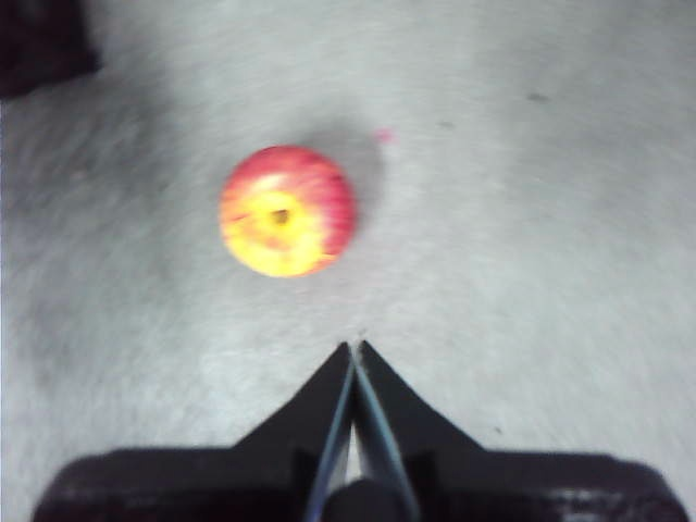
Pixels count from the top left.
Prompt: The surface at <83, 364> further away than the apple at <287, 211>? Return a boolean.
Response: True

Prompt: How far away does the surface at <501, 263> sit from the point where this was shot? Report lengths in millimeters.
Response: 289 millimeters

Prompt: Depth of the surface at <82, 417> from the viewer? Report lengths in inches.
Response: 14.4 inches

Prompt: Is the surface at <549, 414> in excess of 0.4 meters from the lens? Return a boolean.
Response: False

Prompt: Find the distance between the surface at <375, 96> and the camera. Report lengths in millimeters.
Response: 310 millimeters

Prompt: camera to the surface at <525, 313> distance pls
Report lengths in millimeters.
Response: 285 millimeters

